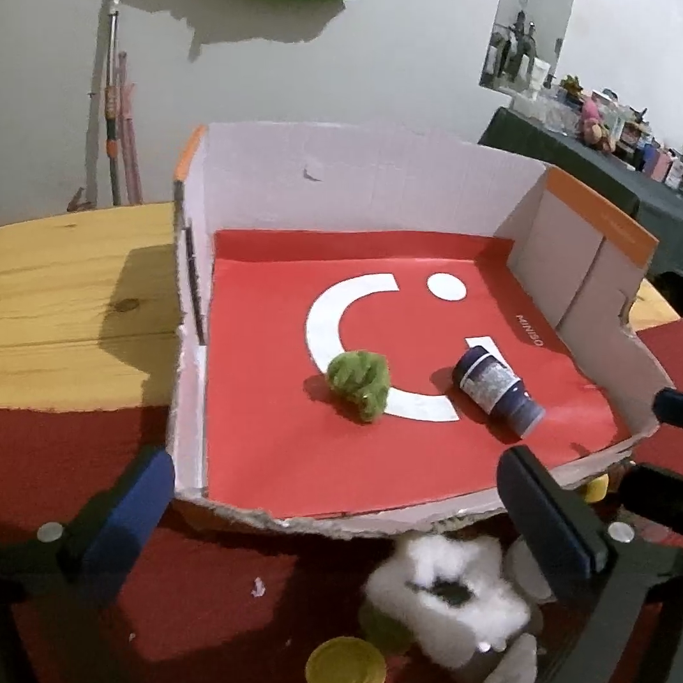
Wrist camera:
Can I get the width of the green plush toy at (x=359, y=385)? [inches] roughly 1.4 in
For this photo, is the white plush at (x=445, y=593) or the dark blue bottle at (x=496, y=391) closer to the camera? the white plush
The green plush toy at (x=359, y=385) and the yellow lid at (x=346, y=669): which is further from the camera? the green plush toy
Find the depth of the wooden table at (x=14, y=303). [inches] roughly 9.3 in
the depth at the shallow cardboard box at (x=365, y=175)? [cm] roughly 26.9 cm
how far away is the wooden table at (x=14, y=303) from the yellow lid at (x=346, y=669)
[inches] roughly 13.0 in
